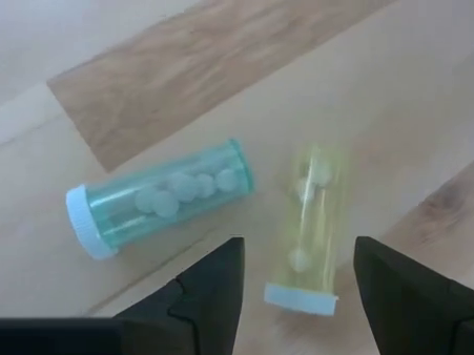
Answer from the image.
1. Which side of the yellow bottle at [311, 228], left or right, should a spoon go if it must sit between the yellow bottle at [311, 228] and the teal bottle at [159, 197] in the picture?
left
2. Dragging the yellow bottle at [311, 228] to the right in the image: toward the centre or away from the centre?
away from the centre
